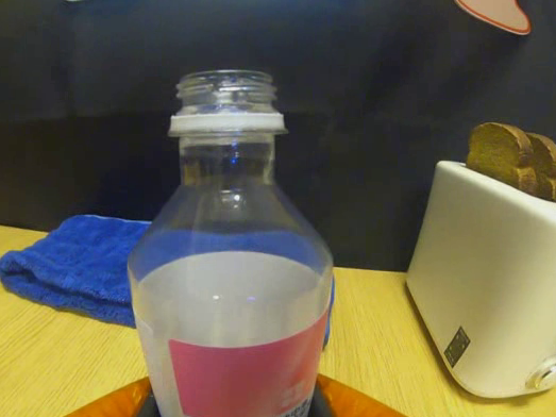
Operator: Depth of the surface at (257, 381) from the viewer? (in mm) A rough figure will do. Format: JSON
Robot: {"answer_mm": 72}
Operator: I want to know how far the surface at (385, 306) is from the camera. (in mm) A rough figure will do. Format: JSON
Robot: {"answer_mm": 319}
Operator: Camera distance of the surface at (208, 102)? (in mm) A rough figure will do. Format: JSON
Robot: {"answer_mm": 80}
